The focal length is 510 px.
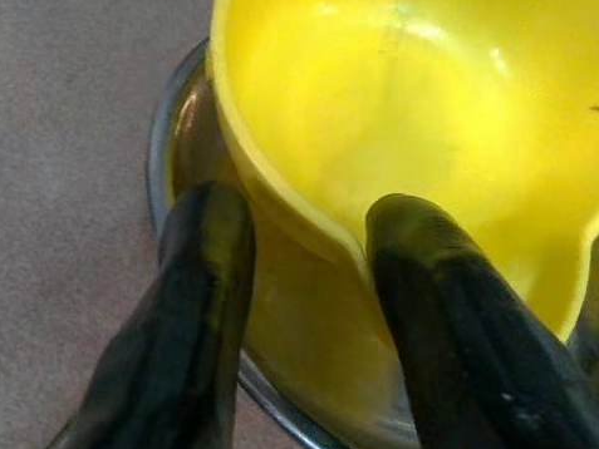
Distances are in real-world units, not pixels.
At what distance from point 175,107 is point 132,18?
6.9 centimetres

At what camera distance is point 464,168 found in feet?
0.521

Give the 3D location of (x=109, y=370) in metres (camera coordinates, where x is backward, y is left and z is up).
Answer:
(-0.061, 0.023, -0.017)

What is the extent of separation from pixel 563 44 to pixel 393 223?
103 mm

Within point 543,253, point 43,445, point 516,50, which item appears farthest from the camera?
point 516,50

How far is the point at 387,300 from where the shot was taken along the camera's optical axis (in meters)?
0.086

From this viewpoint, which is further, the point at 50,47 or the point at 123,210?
the point at 50,47

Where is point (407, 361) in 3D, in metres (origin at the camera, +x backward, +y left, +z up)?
(-0.075, -0.016, -0.020)

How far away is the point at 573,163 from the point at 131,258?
5.08 inches

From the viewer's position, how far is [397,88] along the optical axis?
163mm

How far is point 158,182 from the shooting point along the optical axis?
0.137 metres

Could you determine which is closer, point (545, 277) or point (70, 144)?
point (545, 277)

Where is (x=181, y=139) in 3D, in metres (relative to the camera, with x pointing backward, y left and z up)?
(-0.144, 0.034, 0.025)

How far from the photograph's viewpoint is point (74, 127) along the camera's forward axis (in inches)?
6.16

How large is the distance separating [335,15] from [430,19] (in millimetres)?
32

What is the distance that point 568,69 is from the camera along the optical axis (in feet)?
0.502

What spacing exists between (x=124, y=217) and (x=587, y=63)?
14.2 cm

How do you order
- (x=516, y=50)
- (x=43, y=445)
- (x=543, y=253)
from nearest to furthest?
(x=43, y=445), (x=543, y=253), (x=516, y=50)

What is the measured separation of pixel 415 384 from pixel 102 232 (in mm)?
102

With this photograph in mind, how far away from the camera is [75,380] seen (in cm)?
12.2

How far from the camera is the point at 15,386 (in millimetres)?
118

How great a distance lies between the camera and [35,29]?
172 millimetres
